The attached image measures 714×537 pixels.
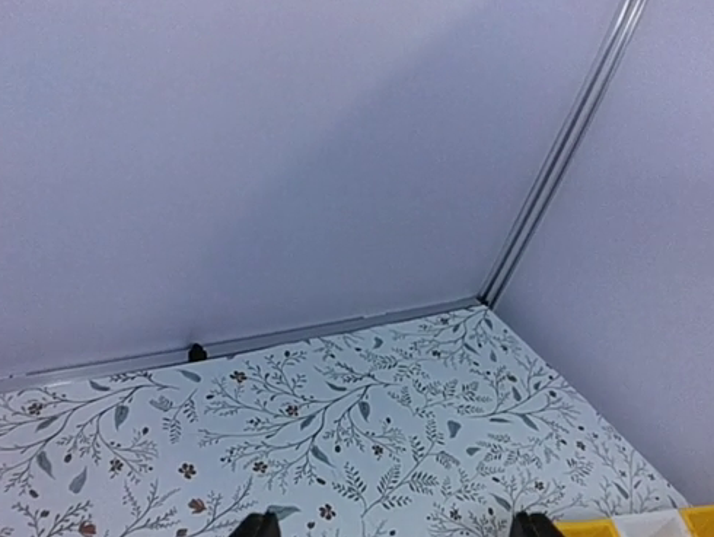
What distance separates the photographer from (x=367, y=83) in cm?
51.2

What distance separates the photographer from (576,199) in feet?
2.587

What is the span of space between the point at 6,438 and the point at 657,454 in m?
0.903

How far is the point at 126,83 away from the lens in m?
0.372

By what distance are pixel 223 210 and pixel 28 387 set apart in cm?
28.7

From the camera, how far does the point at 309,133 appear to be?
512mm

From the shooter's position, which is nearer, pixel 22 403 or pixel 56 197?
pixel 56 197

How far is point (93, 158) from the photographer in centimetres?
39.4

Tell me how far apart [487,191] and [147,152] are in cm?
51.4

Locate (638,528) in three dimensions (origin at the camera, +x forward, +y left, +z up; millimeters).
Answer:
(433, -307, -287)

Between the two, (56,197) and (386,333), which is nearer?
(56,197)

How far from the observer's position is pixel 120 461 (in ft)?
1.371

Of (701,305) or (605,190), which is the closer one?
(701,305)

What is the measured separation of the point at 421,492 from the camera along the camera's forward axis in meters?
0.499

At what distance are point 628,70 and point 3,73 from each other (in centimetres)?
82.9

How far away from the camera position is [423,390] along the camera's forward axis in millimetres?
643

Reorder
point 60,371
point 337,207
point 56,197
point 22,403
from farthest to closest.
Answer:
1. point 337,207
2. point 60,371
3. point 22,403
4. point 56,197

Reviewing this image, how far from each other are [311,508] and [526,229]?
0.617 metres

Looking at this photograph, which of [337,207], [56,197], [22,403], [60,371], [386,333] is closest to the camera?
[56,197]

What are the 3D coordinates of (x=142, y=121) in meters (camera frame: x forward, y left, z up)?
(0.402, 0.192, 0.130)

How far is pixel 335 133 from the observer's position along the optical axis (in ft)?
1.740

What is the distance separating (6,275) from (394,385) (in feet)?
1.558

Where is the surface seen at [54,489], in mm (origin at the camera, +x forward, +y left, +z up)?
(366, 280, -196)
